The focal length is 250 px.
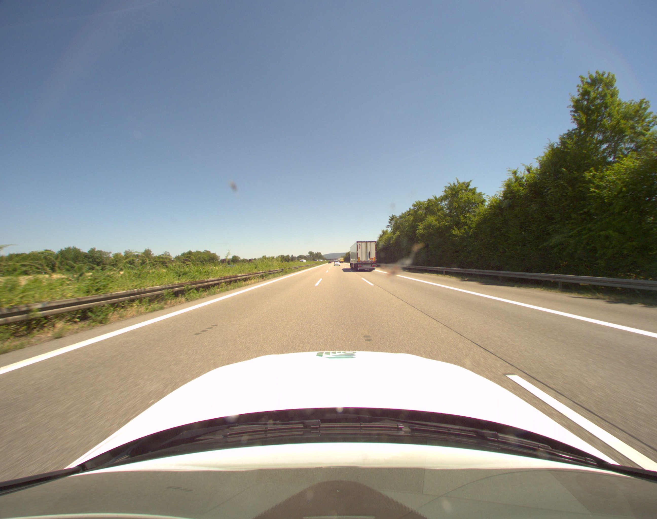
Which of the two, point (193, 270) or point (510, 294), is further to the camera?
point (193, 270)

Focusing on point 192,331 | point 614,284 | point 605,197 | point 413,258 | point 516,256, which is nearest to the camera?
point 192,331

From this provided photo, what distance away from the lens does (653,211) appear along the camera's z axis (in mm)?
10067

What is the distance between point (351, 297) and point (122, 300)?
7688 mm

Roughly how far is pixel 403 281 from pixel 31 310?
55.3 ft

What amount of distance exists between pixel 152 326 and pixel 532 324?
8938mm

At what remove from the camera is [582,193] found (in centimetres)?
1228

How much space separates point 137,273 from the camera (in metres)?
9.92

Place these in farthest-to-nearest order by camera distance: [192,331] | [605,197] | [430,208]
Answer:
[430,208] → [605,197] → [192,331]

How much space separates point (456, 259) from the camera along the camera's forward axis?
989 inches

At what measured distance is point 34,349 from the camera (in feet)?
14.5

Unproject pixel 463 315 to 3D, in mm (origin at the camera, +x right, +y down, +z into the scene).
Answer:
(3477, 1519, 6571)

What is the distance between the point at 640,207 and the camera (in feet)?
34.2

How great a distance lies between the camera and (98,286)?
22.5 feet

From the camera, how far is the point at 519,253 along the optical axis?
16383mm

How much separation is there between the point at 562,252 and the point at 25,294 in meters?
20.4

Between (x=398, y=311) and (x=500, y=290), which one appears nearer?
(x=398, y=311)

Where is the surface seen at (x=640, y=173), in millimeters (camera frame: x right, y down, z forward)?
(12803, -3479, 10235)

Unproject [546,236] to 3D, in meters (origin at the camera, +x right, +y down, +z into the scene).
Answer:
(12.33, -1.25, 14.24)

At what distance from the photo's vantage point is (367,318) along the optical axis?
6.30 meters

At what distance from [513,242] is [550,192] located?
357cm

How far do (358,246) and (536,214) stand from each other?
18.8 m

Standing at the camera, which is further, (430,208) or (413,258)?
(413,258)
